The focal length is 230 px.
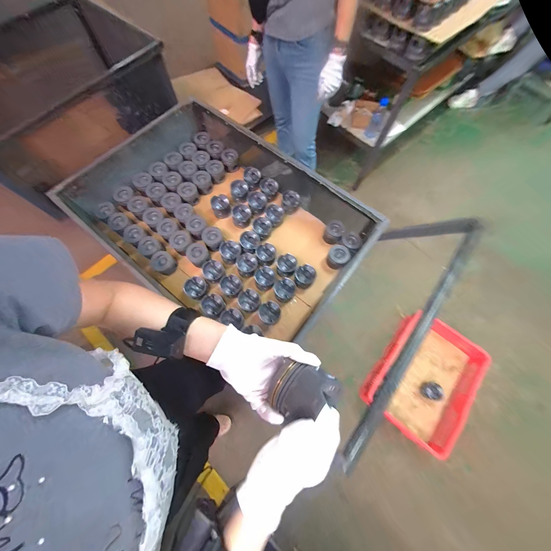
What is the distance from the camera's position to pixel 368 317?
1157 millimetres

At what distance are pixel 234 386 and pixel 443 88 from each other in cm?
219.4

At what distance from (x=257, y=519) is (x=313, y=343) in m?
0.929

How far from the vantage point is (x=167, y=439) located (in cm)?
32.3

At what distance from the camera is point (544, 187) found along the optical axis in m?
1.904

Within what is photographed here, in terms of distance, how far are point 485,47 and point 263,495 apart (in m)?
2.535

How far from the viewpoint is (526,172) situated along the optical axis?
6.241 ft

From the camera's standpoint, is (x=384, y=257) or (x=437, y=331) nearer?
(x=384, y=257)

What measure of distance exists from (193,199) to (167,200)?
0.395ft

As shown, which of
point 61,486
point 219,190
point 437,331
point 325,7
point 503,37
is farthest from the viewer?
point 503,37

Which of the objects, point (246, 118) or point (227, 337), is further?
point (246, 118)

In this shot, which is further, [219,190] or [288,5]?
[219,190]

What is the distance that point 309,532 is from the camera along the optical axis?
118.3 centimetres

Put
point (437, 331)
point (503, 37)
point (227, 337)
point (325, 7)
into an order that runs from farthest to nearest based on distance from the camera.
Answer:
point (503, 37) → point (437, 331) → point (325, 7) → point (227, 337)

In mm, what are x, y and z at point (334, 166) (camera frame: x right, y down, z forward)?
(485, -897, 1936)

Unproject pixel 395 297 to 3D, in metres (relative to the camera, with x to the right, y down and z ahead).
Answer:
(0.573, 0.107, 1.122)

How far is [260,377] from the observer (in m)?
0.351

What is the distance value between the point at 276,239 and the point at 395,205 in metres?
1.212

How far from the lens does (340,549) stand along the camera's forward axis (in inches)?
44.49

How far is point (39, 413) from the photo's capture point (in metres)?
0.182

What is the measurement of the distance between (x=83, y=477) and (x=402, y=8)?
1645 millimetres

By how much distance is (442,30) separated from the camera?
3.209 feet

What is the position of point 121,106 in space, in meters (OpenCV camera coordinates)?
(-1.037, -1.136, 1.578)
